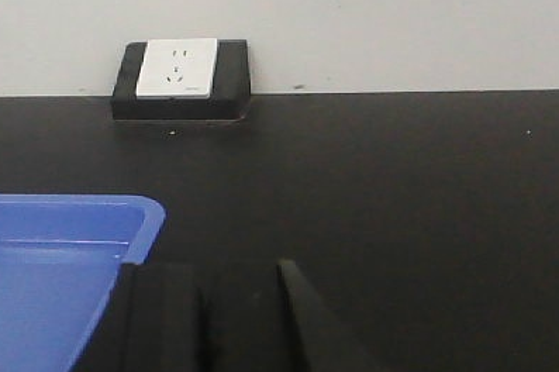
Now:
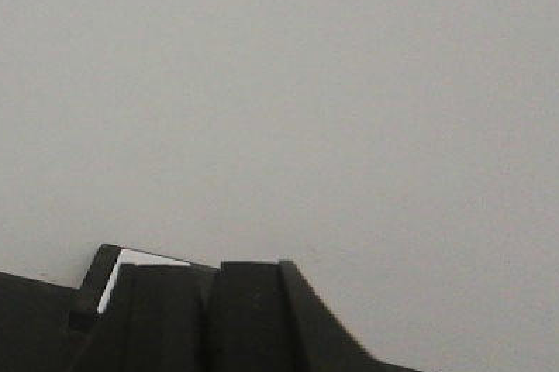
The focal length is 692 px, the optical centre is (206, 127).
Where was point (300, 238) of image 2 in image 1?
out of view
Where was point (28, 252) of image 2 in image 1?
[61, 71]
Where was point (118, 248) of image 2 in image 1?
[145, 43]
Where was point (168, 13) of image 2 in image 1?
out of view
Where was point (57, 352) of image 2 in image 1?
[104, 135]
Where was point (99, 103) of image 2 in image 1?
out of view
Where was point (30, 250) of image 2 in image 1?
[62, 68]
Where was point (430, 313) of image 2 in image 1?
[464, 35]
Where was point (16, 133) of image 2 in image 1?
out of view
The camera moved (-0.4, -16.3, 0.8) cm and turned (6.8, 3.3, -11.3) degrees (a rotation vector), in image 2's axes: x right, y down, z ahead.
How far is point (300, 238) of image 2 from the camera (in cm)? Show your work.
In image 1: out of view, so can't triangulate
Depth by eye ~ 79.1 cm
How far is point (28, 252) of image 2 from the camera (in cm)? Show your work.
In image 1: (61, 71)
Lens distortion: small
With the camera's turn undone = (61, 71) rotated by (-6.8, -3.3, 11.3) degrees = (26, 121)
Disparity in y = 121 - 252 = -131 px
Pixels from centre = 121 - 127 = -6 px
Depth = (focal length * move down - pixels from centre * move ahead) / disparity = (692 * (-16.3) - (-6) * 0.8) / (-131) = (-11279.6 - (-4.8)) / (-131) = -11274.8 / (-131) = 86.1 cm
